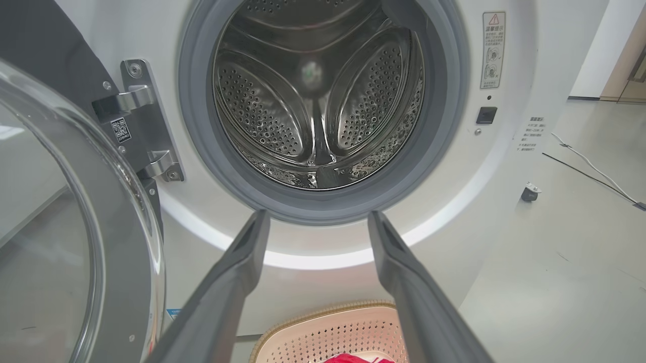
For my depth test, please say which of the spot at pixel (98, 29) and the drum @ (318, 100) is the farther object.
the drum @ (318, 100)
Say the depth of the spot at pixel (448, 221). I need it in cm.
36.6cm
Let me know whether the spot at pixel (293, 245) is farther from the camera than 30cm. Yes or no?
yes
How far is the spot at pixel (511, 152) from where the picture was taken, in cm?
31.3cm
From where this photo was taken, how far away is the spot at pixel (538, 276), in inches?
26.3in
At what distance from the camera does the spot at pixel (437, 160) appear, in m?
0.328m
